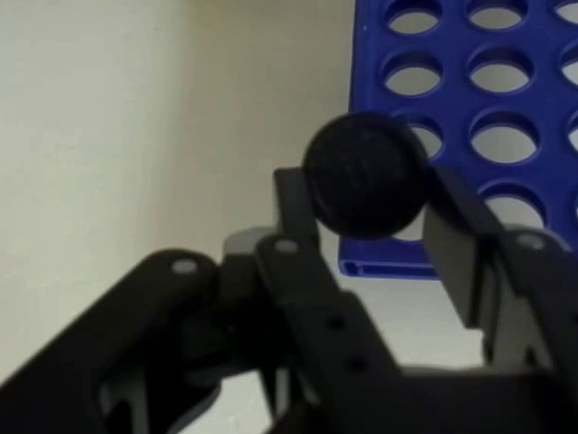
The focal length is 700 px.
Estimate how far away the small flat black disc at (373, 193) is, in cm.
16.7
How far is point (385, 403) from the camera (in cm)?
8.0
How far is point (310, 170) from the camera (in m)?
0.168
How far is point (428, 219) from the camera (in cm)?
17.0
